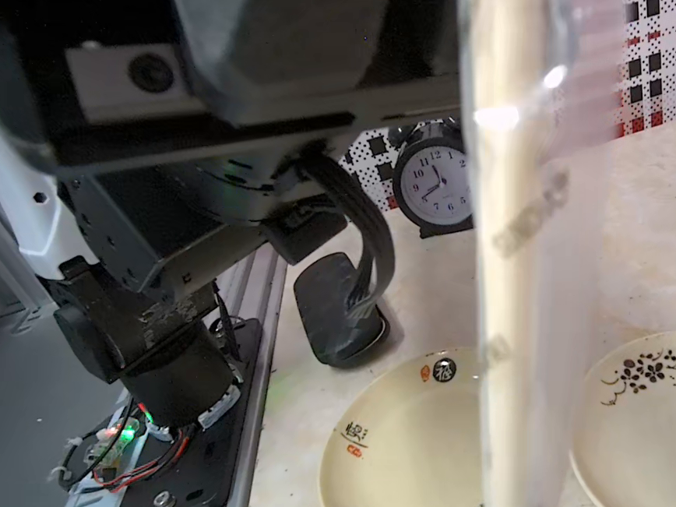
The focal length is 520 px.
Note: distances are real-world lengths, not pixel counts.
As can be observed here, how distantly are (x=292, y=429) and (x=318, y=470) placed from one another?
0.245ft

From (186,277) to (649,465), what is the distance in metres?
0.256

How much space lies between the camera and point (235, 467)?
0.407 metres

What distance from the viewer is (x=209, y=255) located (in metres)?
0.216

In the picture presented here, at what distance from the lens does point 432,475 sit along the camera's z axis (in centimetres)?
32.6

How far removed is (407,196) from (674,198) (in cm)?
28.4

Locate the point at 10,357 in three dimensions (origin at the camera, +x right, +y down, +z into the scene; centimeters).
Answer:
(-32.0, 10.3, 67.5)

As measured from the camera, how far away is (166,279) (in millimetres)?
218

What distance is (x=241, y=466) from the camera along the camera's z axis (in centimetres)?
40.4

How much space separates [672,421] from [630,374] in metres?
0.042

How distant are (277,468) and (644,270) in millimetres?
326

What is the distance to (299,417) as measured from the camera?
1.399 feet

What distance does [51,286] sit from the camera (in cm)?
39.2

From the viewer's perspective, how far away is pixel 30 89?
0.095 meters

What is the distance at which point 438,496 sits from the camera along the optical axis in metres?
0.312

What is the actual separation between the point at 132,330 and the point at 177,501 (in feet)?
0.360

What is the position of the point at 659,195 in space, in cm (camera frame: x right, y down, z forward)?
(33.8, -6.0, 48.9)

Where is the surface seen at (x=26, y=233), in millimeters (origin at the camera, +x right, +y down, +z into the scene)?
(-165, -10, 367)
